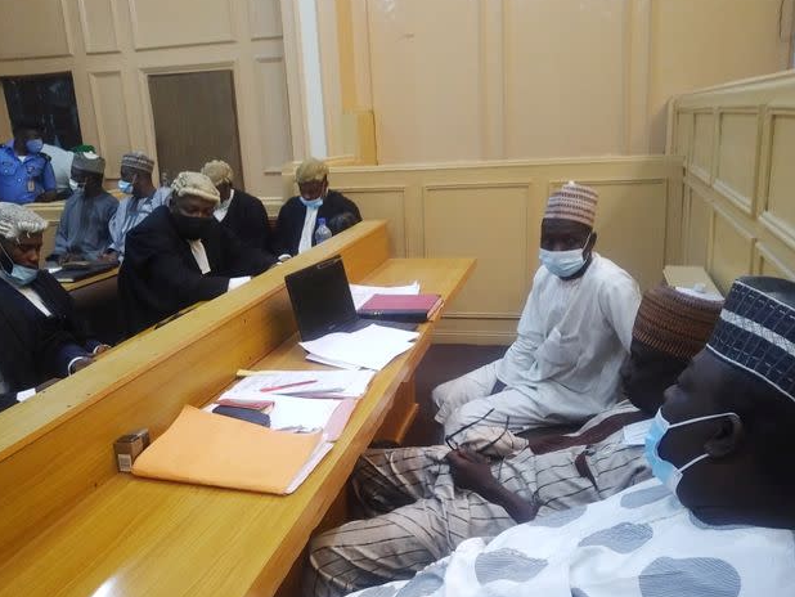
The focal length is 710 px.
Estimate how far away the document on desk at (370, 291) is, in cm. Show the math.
Edges: (351, 295), (420, 292)
Actual size ~ 28.0 cm
Size in pixels = sqrt((420 - 351)**2 + (295 - 292)**2) = 69 px
Depth = focal length * actual size / size in pixels = 710 * 28.0 / 69 = 288.1 cm
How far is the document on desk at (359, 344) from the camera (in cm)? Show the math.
Edges: (301, 342), (410, 349)
Actual size ~ 33.5 cm
Size in pixels = sqrt((410 - 301)**2 + (349 - 342)**2) = 109 px
Depth = focal length * actual size / size in pixels = 710 * 33.5 / 109 = 218.2 cm
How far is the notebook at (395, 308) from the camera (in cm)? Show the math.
Edges: (358, 308), (440, 308)
Actual size ~ 29.6 cm
Size in pixels = 440 - 358 = 82 px
Depth = focal length * actual size / size in pixels = 710 * 29.6 / 82 = 256.3 cm
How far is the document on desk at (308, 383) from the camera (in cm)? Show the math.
Edges: (233, 384), (368, 383)
Actual size ~ 35.3 cm
Size in pixels = sqrt((368 - 233)**2 + (384 - 383)**2) = 135 px
Depth = focal length * actual size / size in pixels = 710 * 35.3 / 135 = 185.7 cm
